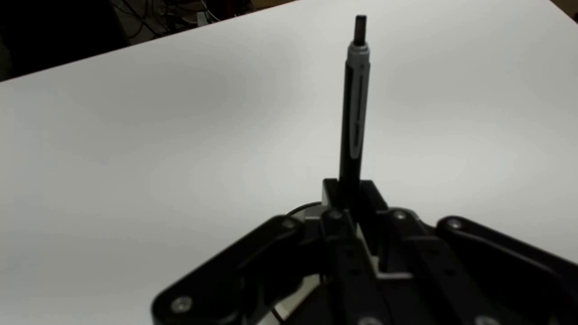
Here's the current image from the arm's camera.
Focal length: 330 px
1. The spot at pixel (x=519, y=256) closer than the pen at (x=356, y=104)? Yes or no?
yes
